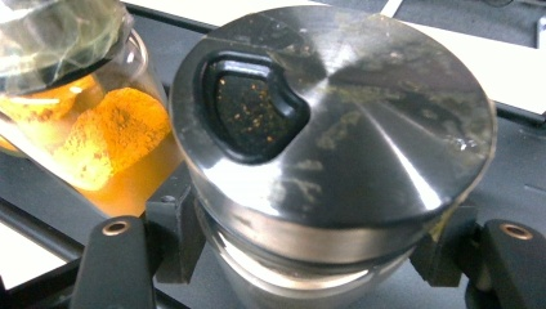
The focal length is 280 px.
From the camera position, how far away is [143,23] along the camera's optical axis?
1.107 feet

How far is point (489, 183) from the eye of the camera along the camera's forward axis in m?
0.200

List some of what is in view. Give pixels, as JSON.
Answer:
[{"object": "brushed steel shaker lid", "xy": [335, 129]}]

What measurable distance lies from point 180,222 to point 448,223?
0.224ft

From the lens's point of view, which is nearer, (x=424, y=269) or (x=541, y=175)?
(x=424, y=269)

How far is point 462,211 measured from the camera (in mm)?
70

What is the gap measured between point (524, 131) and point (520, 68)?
8.7 cm

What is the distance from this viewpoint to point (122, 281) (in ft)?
0.169

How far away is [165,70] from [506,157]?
30.9cm

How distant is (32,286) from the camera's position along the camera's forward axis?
6.0 centimetres

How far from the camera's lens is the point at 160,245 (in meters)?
0.072

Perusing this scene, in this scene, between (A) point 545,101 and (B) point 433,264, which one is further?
(A) point 545,101

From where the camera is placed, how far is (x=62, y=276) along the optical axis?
63 mm

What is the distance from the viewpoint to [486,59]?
0.282 meters

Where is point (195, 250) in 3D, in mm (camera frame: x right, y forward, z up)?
(-23, 82, -28)

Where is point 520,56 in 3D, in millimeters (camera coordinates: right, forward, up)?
(255, 286, 101)

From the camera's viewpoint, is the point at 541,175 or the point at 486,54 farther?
the point at 486,54

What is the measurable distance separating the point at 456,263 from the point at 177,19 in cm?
36.5
